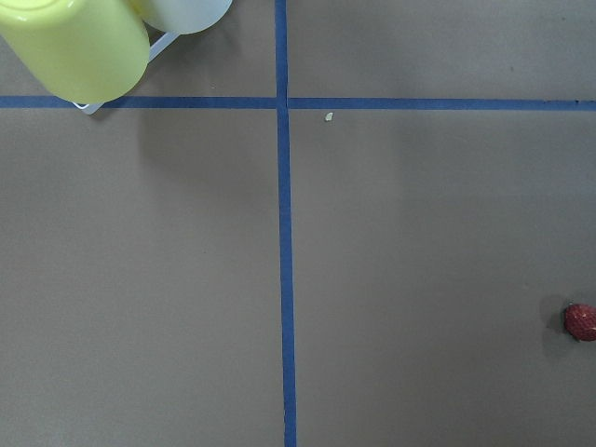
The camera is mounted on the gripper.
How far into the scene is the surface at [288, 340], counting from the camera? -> 34.9 cm
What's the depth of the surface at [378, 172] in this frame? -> 36.5 cm
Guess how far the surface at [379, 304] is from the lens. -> 35.8 cm
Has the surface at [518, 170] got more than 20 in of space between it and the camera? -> no
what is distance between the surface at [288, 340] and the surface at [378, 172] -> 15.8 cm
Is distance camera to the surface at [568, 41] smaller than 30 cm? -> no
